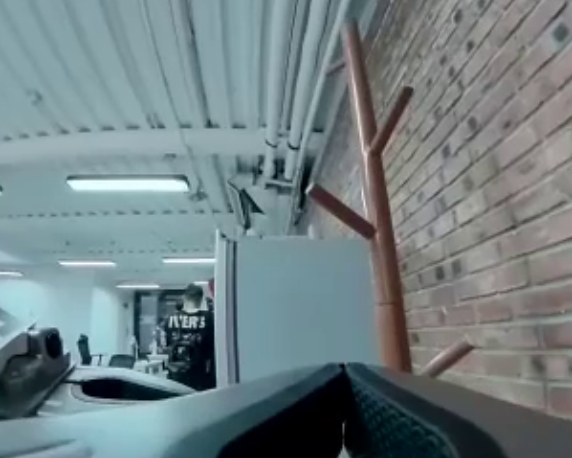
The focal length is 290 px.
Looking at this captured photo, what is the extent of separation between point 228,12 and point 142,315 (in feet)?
17.519

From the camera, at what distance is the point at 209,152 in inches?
103.76

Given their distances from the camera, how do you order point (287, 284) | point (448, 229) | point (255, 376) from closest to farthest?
point (448, 229), point (255, 376), point (287, 284)

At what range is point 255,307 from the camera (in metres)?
0.845

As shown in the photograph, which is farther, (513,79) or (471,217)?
(471,217)

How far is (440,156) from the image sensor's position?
0.678 meters

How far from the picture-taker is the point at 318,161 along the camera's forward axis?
8.111 ft

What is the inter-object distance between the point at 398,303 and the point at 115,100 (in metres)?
2.710

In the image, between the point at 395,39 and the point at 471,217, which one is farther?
the point at 395,39

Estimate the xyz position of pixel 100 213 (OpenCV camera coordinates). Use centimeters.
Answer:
(-283.4, -22.9, 421.3)

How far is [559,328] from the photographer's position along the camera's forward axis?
323mm

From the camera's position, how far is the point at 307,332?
32.71 inches

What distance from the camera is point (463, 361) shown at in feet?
1.891

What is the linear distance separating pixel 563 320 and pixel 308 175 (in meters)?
2.812

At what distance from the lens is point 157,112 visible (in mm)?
2374

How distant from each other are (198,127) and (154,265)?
324.7 centimetres

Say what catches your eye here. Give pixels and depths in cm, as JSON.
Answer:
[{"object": "rack", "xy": [377, 207], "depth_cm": 31.9}]

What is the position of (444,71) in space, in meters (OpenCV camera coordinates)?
(0.405, -0.427, 0.635)
